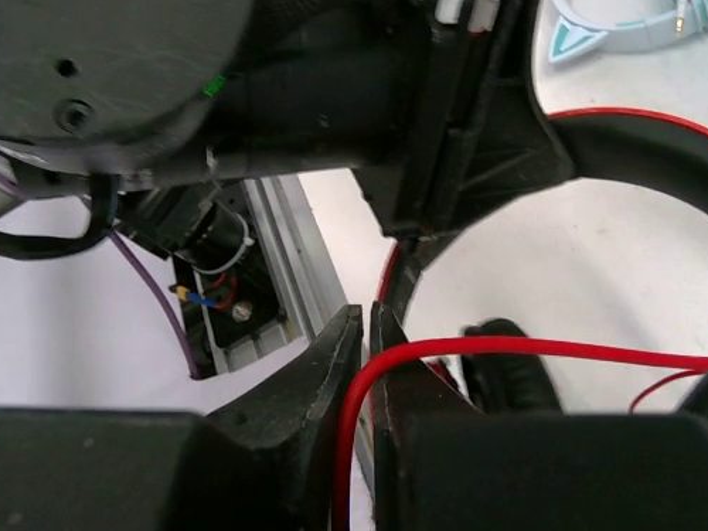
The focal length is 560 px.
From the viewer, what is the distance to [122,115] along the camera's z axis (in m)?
0.120

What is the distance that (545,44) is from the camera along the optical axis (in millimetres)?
499

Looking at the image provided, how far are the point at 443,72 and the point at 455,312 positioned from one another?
11.68 inches

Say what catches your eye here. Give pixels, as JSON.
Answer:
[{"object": "thin red cable", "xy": [574, 350]}]

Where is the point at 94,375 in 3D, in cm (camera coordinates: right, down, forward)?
(-25.3, 10.8, 55.7)

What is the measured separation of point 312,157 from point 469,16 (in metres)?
0.061

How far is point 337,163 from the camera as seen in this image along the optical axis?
178 mm

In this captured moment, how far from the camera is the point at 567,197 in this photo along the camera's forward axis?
0.428 metres

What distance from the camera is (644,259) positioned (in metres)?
0.383

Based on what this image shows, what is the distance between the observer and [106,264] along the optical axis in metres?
0.620

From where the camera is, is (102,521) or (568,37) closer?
(102,521)

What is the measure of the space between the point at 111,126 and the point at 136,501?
0.101 metres

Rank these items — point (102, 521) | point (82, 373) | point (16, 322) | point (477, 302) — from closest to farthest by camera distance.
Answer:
1. point (102, 521)
2. point (477, 302)
3. point (82, 373)
4. point (16, 322)

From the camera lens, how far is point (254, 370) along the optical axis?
1.577ft

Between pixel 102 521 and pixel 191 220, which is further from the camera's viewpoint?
pixel 191 220

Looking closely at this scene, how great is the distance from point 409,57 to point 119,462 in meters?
0.142

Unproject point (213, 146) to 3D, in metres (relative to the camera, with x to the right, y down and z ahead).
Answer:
(-0.039, -0.033, 0.156)

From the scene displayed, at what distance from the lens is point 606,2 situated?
1.608 ft
